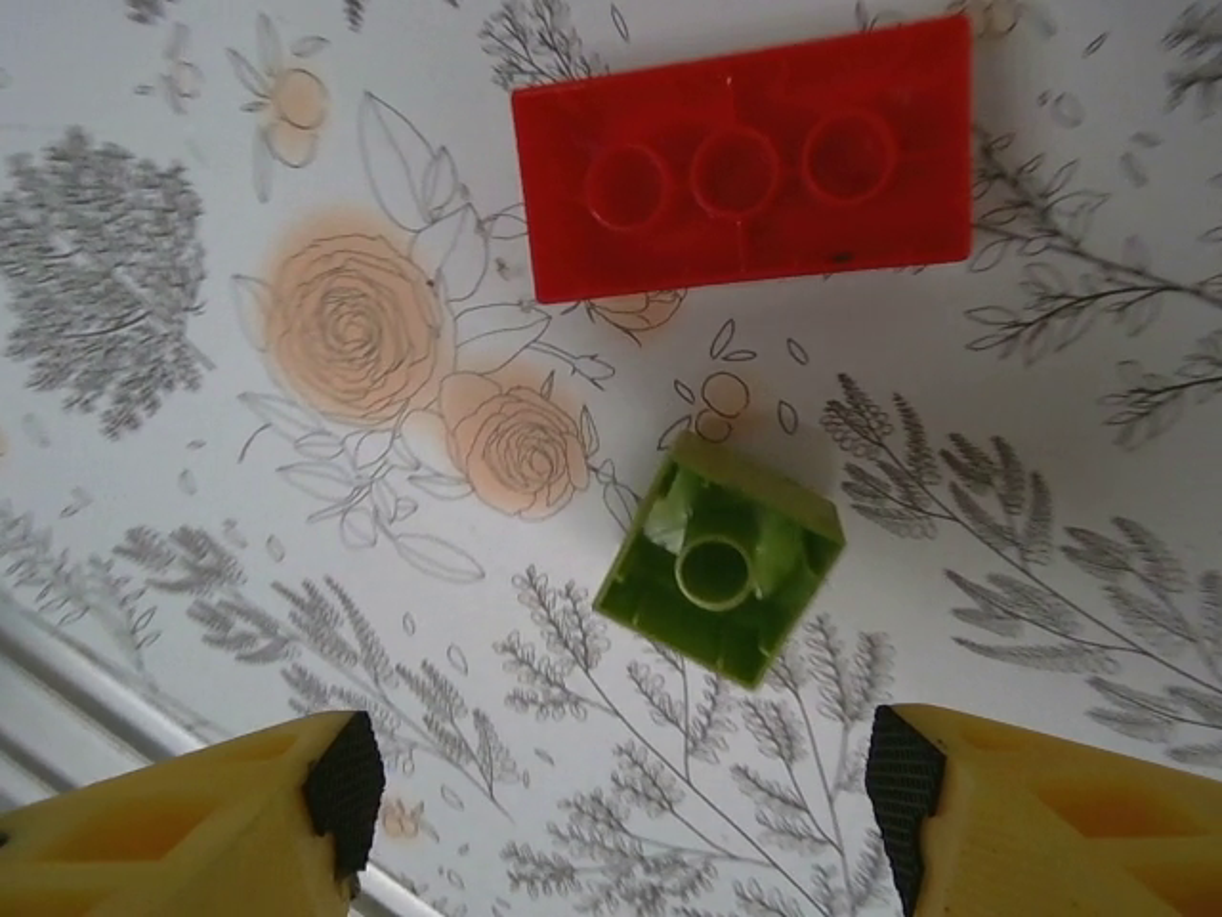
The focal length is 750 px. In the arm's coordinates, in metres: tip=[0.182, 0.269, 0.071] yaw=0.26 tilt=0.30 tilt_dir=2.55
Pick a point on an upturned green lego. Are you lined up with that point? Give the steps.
Upturned green lego: at (722, 558)
Going straight down, the gripper lands at: (664, 626)
Error right in the image ≈ 0.009 m
Error up in the image ≈ 0.011 m
Image right, in the arm's axes = (cos(yaw), sin(yaw)) = (cos(0.26), sin(0.26)) = (0.966, 0.257)
Image up, in the arm's axes = (-sin(yaw), cos(yaw)) = (-0.257, 0.966)
Move = error right × image right + error up × image up = 0.009 × (0.966, 0.257) + 0.011 × (-0.257, 0.966) = (0.006, 0.013) m
Goal = tip + move = (0.182, 0.269) + (0.006, 0.013) = (0.188, 0.282) m
Length of the move = √(0.006² + 0.013²) = 0.014 m
Lined up (within 0.02 m)? 0.014 < 0.02, so yes
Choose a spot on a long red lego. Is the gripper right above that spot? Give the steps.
Long red lego: at (745, 163)
Going straight down, the gripper lands at: (664, 626)
Error right in the image ≈ 0.012 m
Error up in the image ≈ 0.072 m
Image right, in the arm's axes = (cos(yaw), sin(yaw)) = (cos(0.26), sin(0.26)) = (0.966, 0.257)
Image up, in the arm's axes = (-sin(yaw), cos(yaw)) = (-0.257, 0.966)
Move = error right × image right + error up × image up = 0.012 × (0.966, 0.257) + 0.072 × (-0.257, 0.966) = (-0.007, 0.073) m
Goal = tip + move = (0.182, 0.269) + (-0.007, 0.073) = (0.175, 0.342) m
Length of the move = √((-0.007)² + 0.073²) = 0.073 m
Lined up (within 0.02 m)? 0.073 ≥ 0.02, so no
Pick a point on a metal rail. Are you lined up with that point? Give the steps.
Metal rail: at (77, 707)
Going straight down, the gripper lands at: (664, 626)
Error right in the image ≈ -0.157 m
Error up in the image ≈ -0.046 m
Image right, in the arm's axes = (cos(yaw), sin(yaw)) = (cos(0.26), sin(0.26)) = (0.966, 0.257)
Image up, in the arm's axes = (-sin(yaw), cos(yaw)) = (-0.257, 0.966)
Move = error right × image right + error up × image up = -0.157 × (0.966, 0.257) + (-0.046) × (-0.257, 0.966) = (-0.140, -0.085) m
Goal = tip + move = (0.182, 0.269) + (-0.140, -0.085) = (0.042, 0.184) m
Length of the move = √((-0.140)² + (-0.085)²) = 0.164 m
Lined up (within 0.02 m)? 0.164 ≥ 0.02, so no
